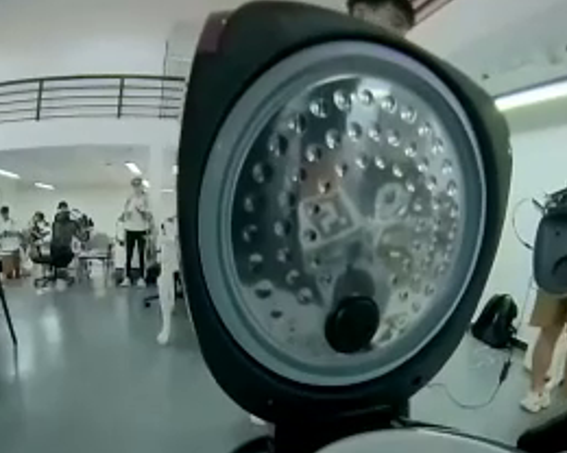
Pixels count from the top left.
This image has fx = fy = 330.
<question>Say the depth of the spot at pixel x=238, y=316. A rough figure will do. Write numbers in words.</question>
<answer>nineteen centimetres</answer>
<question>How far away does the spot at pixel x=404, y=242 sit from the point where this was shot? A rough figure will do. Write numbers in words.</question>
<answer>twenty-four centimetres</answer>
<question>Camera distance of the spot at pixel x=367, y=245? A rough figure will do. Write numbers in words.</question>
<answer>twenty-three centimetres</answer>
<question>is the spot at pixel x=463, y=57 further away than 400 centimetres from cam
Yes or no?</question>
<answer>no</answer>
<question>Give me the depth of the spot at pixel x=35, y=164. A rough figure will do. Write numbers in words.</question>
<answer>four hundred eighty-five centimetres</answer>
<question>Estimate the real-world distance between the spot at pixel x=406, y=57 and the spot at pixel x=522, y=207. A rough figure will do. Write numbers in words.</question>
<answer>three hundred forty-nine centimetres</answer>
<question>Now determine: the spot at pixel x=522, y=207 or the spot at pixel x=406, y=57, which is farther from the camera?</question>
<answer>the spot at pixel x=522, y=207</answer>
